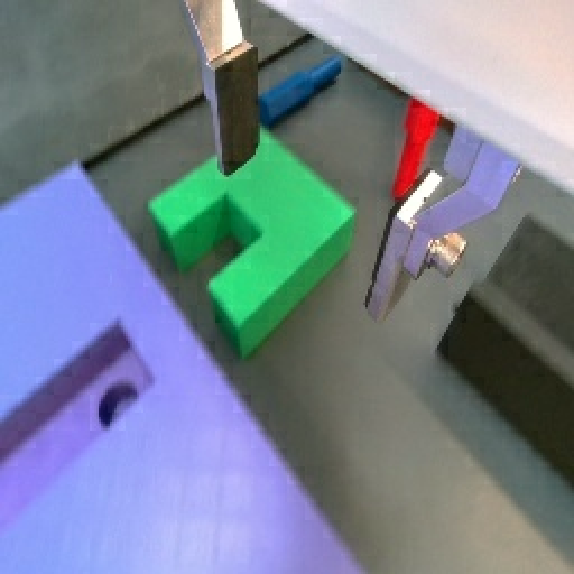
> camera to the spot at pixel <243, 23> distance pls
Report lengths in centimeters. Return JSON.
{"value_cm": 35.5}
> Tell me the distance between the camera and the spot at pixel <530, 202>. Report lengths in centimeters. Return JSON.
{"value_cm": 28.3}
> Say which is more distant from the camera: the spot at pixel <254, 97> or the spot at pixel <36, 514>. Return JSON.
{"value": "spot at pixel <254, 97>"}
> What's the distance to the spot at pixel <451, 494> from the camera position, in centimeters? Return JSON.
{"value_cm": 18.3}
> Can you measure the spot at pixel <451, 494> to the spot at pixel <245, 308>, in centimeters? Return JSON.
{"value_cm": 13.3}
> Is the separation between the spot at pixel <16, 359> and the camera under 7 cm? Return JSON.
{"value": false}
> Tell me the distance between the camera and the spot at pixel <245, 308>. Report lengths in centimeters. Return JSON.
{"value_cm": 19.9}
